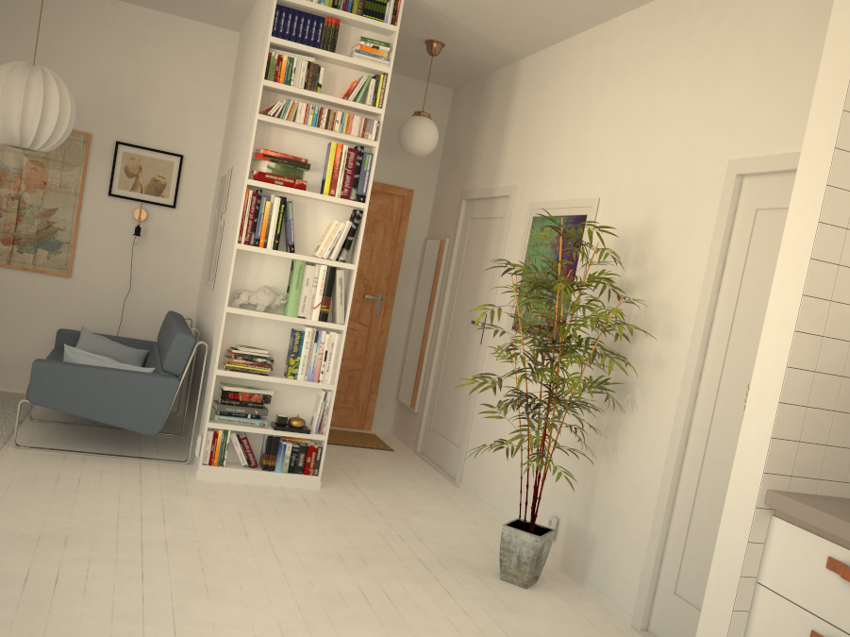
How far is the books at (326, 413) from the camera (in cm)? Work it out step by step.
Endpoints: (330, 395), (322, 434)
Real size ≈ 23.9 cm
Apparent size = √((330 − 322)² + (434 − 395)²) = 40 px
Focal length ≈ 840 px
Distance = focal length × real size / apparent size = 840 × 23.9 / 40 = 501.9 cm
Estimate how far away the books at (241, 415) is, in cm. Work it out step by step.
Endpoints: (216, 413), (261, 416)
Real size ≈ 26.3 cm
Apparent size = √((261 − 216)² + (416 − 413)²) = 45 px
Distance = focal length × real size / apparent size = 840 × 26.3 / 45 = 490.9 cm
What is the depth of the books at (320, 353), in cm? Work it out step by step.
Endpoints: (324, 330), (317, 382)
Real size ≈ 31.1 cm
Apparent size = √((324 − 317)² + (382 − 330)²) = 52 px
Distance = focal length × real size / apparent size = 840 × 31.1 / 52 = 502.4 cm
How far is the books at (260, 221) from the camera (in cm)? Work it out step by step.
Endpoints: (263, 195), (256, 246)
Real size ≈ 29.1 cm
Apparent size = √((263 − 256)² + (246 − 195)²) = 51 px
Distance = focal length × real size / apparent size = 840 × 29.1 / 51 = 479.3 cm
